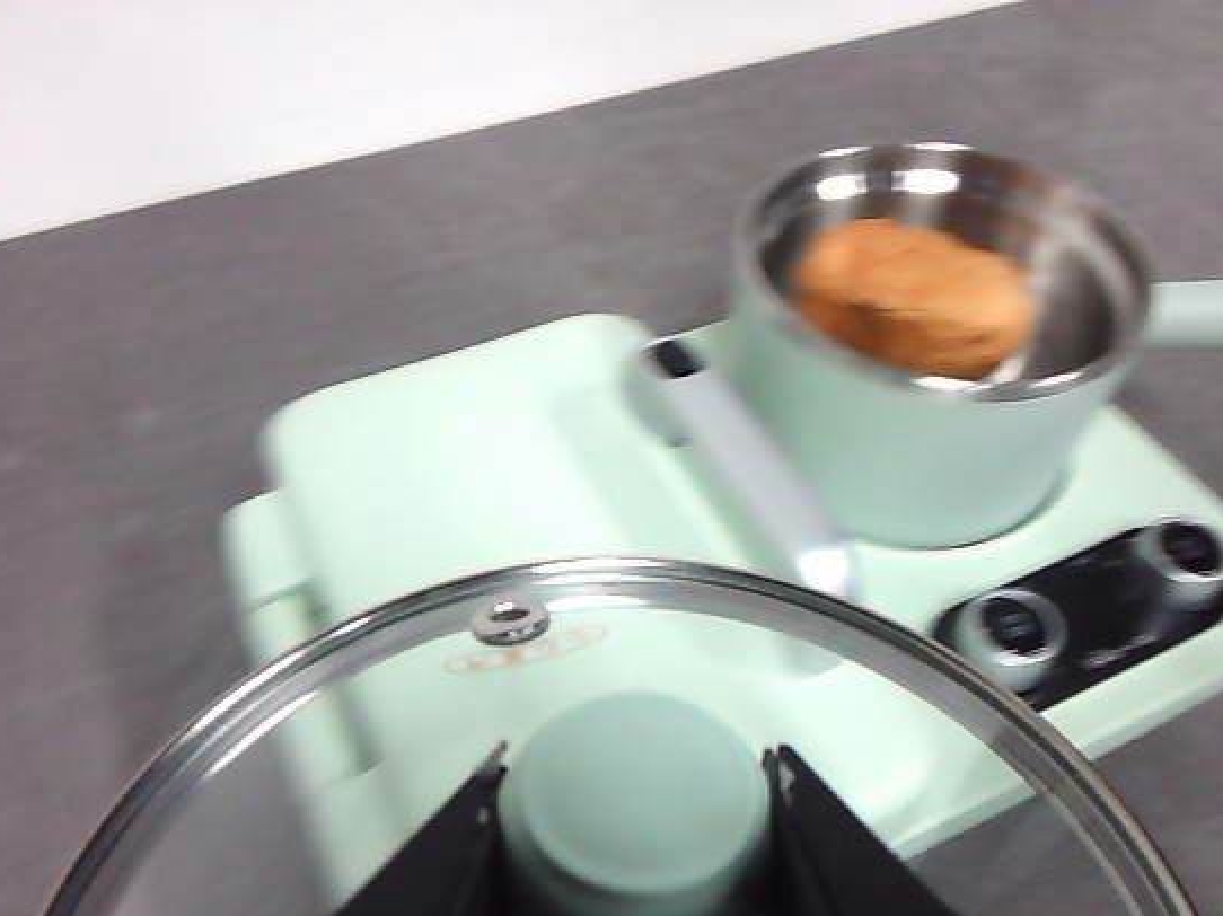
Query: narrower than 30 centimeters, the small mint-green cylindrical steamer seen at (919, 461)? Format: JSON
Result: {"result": true}
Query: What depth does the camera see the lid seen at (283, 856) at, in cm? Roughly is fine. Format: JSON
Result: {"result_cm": 17}
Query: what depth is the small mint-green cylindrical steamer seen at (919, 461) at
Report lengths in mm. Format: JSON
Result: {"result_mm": 375}
